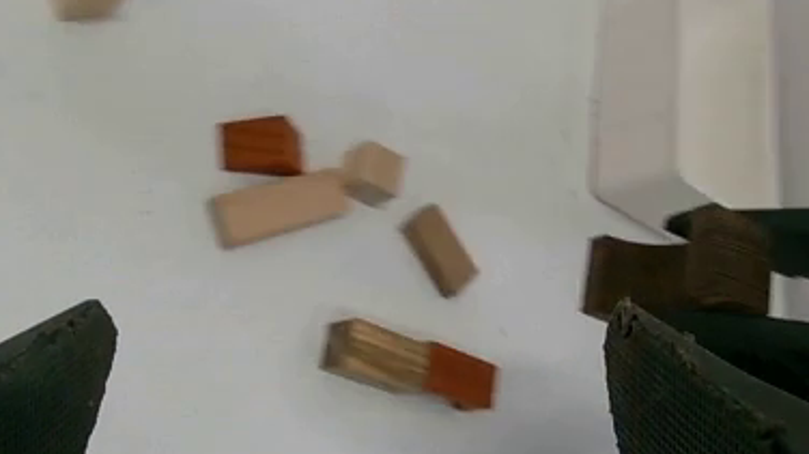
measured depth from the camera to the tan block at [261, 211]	494 millimetres
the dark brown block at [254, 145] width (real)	46 millimetres
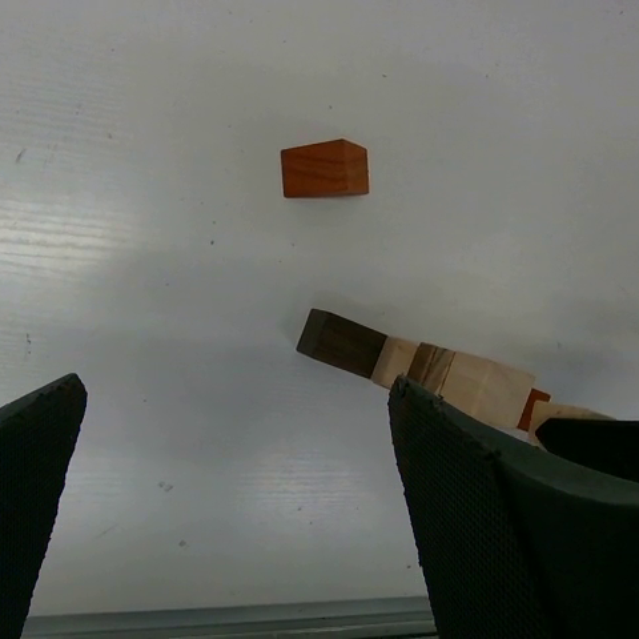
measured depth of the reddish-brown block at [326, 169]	311 millimetres
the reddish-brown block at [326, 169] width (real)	31 millimetres
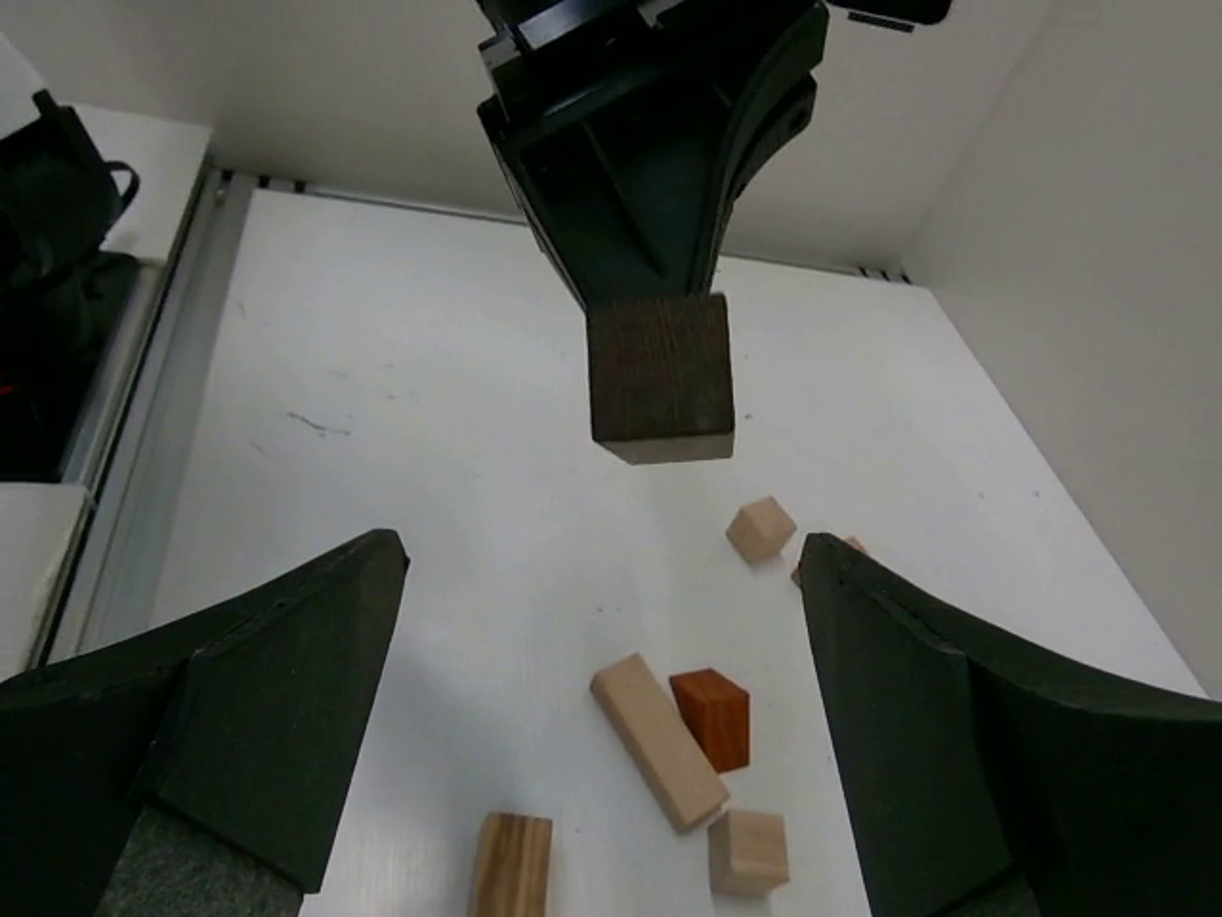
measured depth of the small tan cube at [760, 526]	494 millimetres
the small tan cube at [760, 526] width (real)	40 millimetres
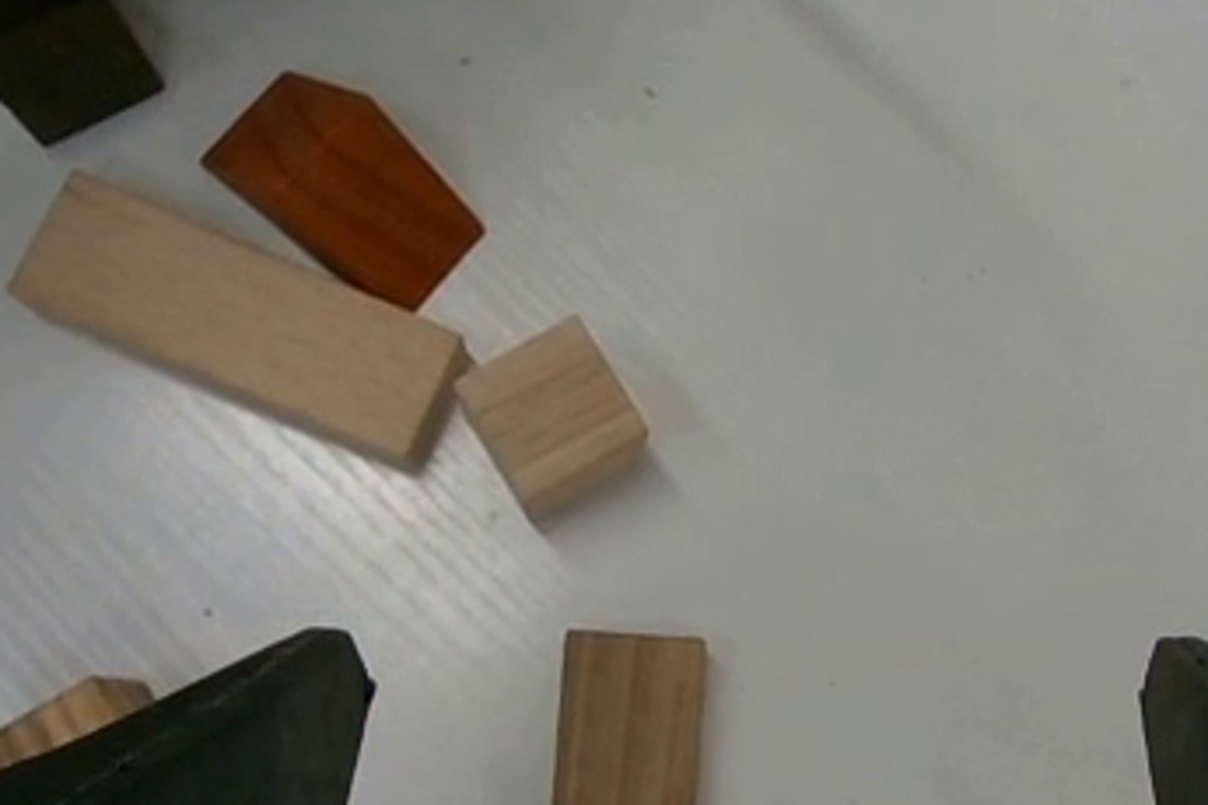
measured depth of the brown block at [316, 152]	281 millimetres
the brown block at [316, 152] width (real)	32 millimetres
